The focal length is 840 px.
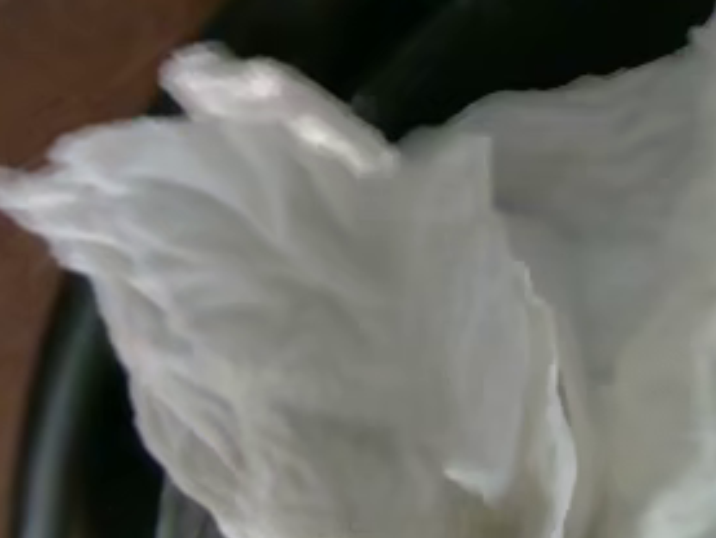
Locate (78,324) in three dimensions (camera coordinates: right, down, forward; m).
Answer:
(-0.040, 0.009, 0.134)

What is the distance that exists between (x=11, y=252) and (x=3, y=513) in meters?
0.055

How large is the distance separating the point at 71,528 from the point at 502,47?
10.6 cm

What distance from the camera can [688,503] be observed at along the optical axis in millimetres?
102

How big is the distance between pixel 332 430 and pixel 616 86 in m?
0.061

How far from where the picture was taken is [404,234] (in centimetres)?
11.8

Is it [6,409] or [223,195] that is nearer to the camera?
[223,195]

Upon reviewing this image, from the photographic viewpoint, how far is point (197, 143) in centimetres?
12.5

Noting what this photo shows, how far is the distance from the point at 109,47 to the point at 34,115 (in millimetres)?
18

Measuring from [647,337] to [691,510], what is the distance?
2.3cm

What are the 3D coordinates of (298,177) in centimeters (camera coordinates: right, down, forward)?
(-0.8, -1.3, 12.2)

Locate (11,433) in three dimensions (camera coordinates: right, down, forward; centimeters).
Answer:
(-6.3, 3.1, 17.0)

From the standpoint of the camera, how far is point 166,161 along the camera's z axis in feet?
0.413

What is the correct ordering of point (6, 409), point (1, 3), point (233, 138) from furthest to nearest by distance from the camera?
point (6, 409) → point (1, 3) → point (233, 138)

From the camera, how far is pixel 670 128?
0.108 meters

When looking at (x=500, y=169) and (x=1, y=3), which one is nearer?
(x=500, y=169)

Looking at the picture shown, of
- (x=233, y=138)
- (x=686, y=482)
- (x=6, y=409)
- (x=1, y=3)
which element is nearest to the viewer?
(x=686, y=482)

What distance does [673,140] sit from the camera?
0.108 metres

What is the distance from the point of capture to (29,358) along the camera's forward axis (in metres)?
0.163

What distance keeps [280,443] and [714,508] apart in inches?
2.31

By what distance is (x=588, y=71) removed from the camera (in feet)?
0.378

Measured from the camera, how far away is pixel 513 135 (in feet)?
0.384
